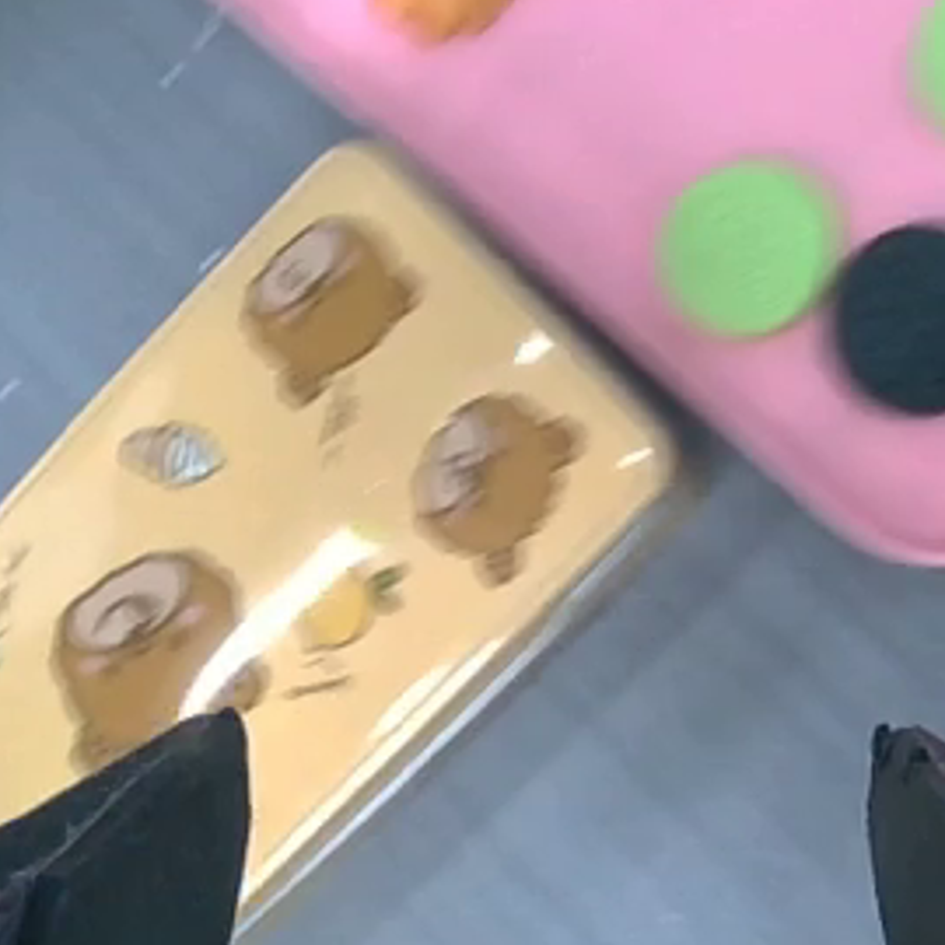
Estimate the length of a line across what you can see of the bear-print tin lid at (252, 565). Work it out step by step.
Physical span ~ 11.6 cm
Endpoints: (92, 405), (433, 747)
Span in the image = sqrt((433 - 92)**2 + (747 - 405)**2) = 483 px
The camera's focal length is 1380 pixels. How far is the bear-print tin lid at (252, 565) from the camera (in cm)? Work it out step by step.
Distance = focal length * physical span / span in the image = 1380 * 11.6 / 483 = 33.1 cm
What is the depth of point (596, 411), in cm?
30.0
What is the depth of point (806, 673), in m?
0.338
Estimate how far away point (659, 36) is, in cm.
35.0
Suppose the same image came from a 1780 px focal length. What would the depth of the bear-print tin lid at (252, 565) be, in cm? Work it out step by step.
Distance = focal length * physical span / span in the image = 1780 * 11.6 / 483 = 42.7 cm
